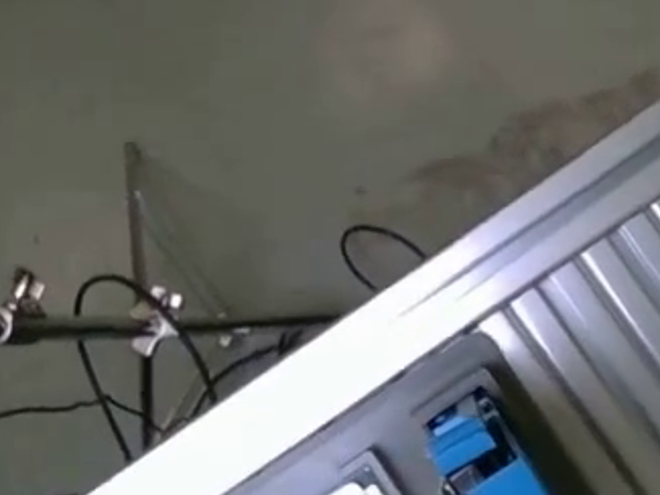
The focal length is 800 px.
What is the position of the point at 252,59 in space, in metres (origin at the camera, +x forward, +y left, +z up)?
(1.277, 0.114, 0.288)

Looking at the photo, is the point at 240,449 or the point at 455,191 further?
the point at 455,191

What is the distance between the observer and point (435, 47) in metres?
1.238

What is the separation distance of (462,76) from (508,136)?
0.119m

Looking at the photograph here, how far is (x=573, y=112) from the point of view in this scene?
119.3cm

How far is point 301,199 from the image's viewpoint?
1.237 metres

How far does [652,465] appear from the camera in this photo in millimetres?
344

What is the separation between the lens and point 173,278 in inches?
49.20

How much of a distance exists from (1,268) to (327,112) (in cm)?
55.7

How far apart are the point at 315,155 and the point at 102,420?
0.517 meters

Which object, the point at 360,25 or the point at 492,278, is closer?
the point at 492,278

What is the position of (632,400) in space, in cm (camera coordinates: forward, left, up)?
(34.9, -13.8, -7.0)

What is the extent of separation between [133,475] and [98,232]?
37.22 inches

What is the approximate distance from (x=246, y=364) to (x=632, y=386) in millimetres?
849

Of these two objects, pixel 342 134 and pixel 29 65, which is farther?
pixel 29 65

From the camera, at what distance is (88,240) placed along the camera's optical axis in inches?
50.36

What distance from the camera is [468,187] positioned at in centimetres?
120.4

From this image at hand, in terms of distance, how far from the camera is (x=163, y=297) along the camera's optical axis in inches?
34.39

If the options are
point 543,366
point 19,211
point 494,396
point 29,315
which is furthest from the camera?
point 19,211

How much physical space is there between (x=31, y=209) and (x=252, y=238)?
348 millimetres

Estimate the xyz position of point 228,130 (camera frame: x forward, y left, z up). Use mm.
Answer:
(1268, 151, 177)

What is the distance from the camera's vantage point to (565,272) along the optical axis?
1.179 feet

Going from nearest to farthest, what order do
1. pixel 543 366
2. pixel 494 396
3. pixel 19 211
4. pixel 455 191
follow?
1. pixel 494 396
2. pixel 543 366
3. pixel 455 191
4. pixel 19 211
